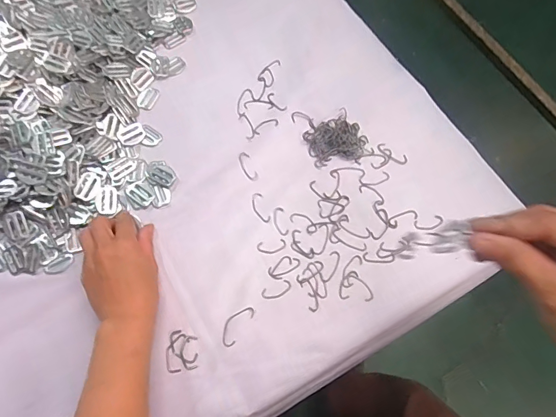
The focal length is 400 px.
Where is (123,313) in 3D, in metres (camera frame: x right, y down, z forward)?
(-0.140, 0.095, 0.361)

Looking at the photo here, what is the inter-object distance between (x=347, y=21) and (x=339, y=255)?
1.104ft

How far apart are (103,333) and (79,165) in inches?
8.35

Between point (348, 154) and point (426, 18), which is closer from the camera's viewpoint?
point (348, 154)

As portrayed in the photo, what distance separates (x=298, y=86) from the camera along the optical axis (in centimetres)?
53.1

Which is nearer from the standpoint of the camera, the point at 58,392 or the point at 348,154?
the point at 58,392

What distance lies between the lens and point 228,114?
51.8 cm

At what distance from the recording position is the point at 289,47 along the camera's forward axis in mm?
558

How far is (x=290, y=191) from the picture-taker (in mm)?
479

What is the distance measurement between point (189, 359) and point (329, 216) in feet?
0.707

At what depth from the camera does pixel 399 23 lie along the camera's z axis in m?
1.782

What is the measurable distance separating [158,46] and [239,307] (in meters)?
0.371

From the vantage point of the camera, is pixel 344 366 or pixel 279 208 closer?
pixel 344 366

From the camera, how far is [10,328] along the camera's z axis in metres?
0.414

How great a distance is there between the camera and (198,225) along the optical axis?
461 mm

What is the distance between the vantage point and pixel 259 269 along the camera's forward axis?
0.443 meters

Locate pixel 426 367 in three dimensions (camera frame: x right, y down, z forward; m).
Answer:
(0.421, 0.455, 1.175)

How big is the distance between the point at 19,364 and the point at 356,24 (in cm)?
58.6

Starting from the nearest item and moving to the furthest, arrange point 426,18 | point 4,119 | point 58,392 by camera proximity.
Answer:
1. point 58,392
2. point 4,119
3. point 426,18

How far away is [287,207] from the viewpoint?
18.56 inches

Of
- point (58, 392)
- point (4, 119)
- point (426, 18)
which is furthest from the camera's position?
point (426, 18)

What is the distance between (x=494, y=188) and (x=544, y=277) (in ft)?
0.893

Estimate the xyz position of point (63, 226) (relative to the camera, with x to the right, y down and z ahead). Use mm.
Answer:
(-242, 20, 446)
